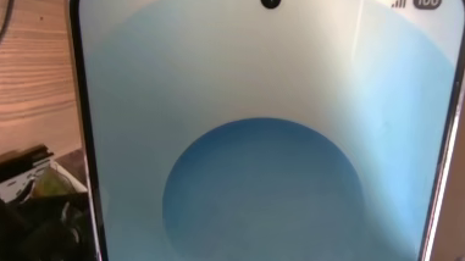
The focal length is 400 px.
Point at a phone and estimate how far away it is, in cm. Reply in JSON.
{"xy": [271, 73], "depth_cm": 7.3}
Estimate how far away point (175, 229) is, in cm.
8.5
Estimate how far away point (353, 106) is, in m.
0.074
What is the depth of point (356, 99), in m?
0.074
